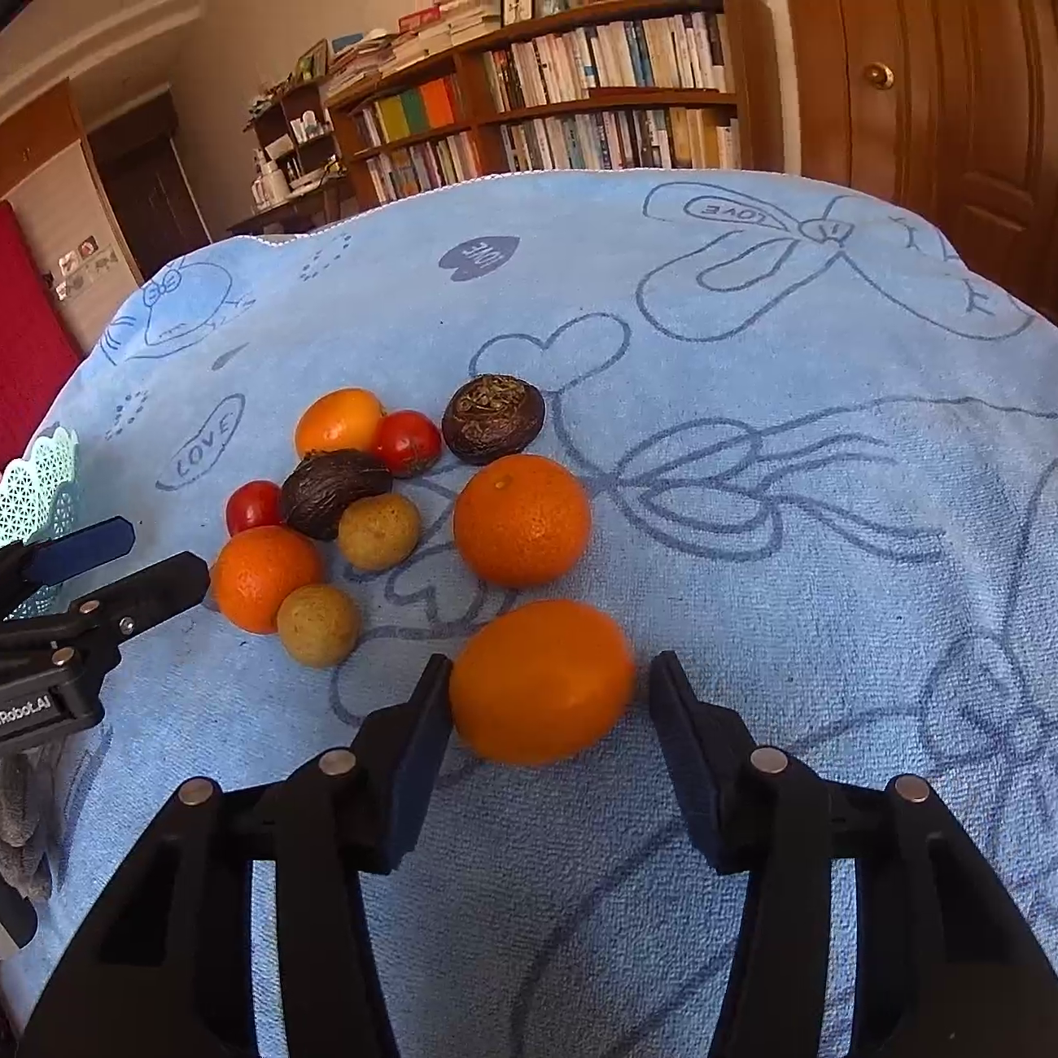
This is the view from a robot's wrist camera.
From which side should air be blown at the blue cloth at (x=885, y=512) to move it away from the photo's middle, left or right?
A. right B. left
B. left
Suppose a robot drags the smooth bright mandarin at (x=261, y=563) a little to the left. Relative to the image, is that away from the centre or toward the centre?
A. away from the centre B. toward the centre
A. away from the centre
